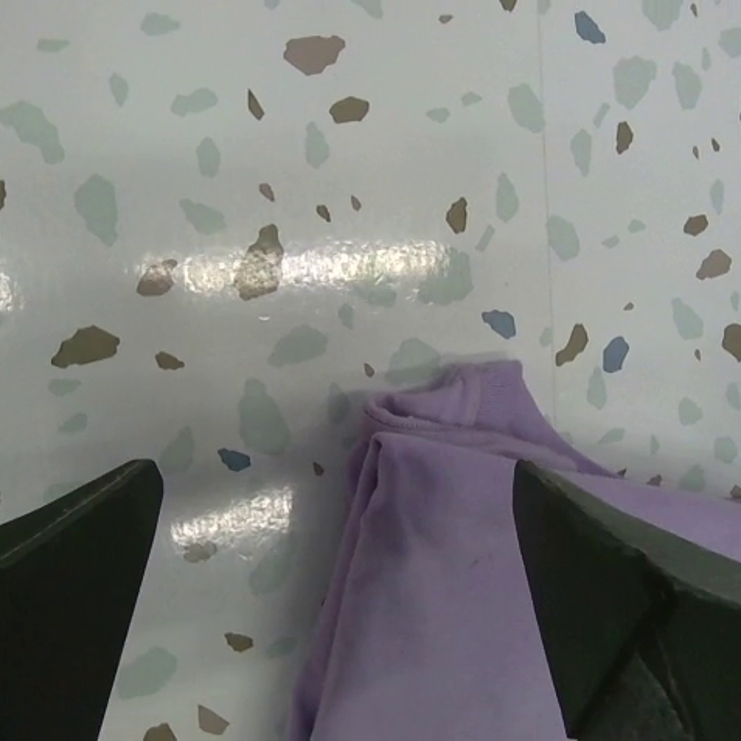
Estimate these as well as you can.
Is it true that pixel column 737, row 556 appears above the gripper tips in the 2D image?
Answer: no
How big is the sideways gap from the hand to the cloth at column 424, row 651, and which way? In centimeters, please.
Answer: right: 2.6 cm
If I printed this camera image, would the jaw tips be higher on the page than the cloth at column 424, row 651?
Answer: yes
